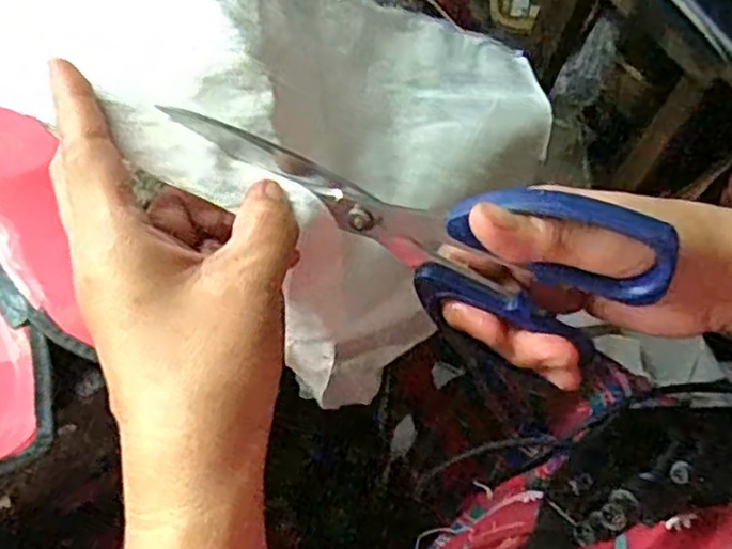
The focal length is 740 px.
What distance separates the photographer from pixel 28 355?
1.036 feet

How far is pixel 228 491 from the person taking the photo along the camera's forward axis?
21.5 centimetres

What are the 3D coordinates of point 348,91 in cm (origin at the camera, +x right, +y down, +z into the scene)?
(-0.8, -8.9, 35.8)

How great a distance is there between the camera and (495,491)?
0.450m

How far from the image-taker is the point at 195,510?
21.0 centimetres

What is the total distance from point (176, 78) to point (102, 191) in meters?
0.070

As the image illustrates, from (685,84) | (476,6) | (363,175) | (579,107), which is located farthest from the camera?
(476,6)

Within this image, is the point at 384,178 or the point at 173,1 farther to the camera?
the point at 384,178

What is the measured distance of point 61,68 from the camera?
0.253 metres

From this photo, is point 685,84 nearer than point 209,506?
No

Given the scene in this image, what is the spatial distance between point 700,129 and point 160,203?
817 mm

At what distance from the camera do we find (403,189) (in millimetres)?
364

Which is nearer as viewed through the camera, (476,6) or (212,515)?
(212,515)

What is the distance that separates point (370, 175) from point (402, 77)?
0.061 metres

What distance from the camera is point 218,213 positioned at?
0.270m

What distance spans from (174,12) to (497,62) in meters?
0.192

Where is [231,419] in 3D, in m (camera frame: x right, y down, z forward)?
(-0.040, 0.043, 0.217)

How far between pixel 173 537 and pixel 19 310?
0.160 metres

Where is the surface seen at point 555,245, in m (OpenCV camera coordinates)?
(0.064, -0.010, 0.248)

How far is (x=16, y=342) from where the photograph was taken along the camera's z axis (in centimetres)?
31.7

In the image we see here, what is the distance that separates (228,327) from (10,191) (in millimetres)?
182

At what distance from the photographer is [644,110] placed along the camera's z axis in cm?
105.0

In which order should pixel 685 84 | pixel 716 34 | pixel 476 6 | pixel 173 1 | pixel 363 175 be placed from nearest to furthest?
pixel 173 1 → pixel 363 175 → pixel 716 34 → pixel 685 84 → pixel 476 6
